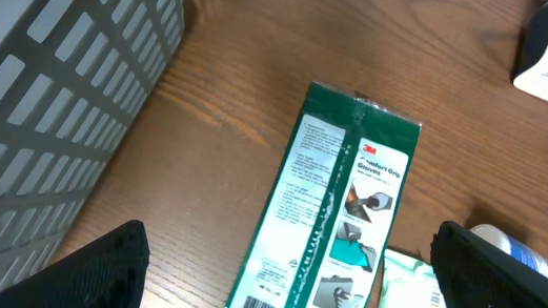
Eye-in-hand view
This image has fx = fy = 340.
The side-to-side move that centers the gripper on the packet at x=309, y=267 is 2 cm right.
The axial distance from the jaws to the packet at x=309, y=267 is 17 cm.
